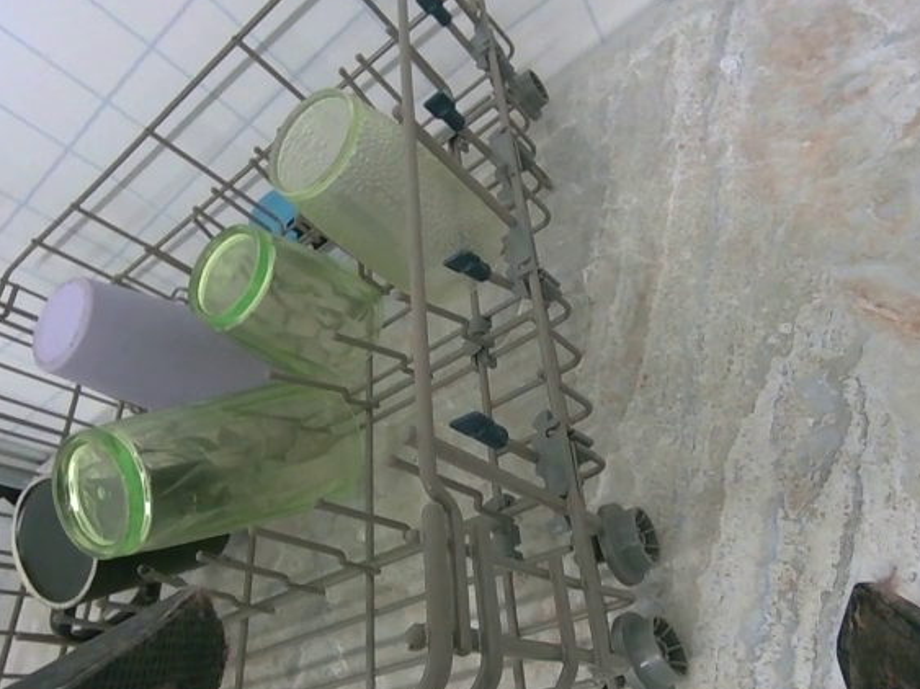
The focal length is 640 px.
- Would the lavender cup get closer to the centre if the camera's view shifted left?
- Yes
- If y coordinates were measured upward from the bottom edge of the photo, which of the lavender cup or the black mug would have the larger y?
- The lavender cup
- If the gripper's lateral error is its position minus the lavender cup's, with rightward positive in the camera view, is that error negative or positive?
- Positive
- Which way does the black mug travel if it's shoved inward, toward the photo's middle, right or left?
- Right
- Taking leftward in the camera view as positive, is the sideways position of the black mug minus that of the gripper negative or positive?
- Positive
